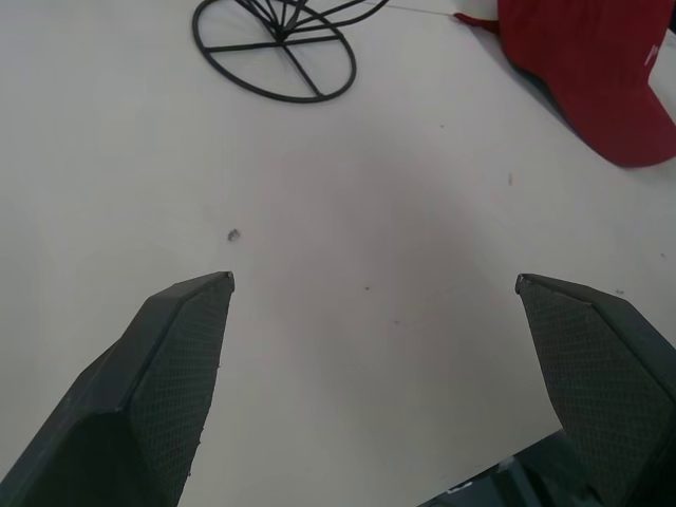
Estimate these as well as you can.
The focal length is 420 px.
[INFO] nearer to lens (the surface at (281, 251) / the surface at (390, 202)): surface at (281, 251)
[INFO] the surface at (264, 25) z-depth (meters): 0.322
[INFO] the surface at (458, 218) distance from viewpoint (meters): 0.285
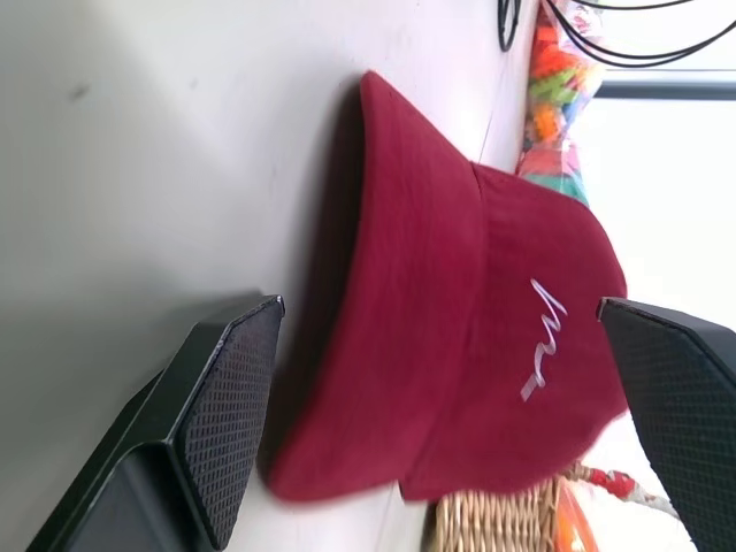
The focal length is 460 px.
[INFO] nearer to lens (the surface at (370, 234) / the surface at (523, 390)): surface at (370, 234)
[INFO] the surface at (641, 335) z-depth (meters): 0.086
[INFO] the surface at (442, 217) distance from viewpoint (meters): 0.131
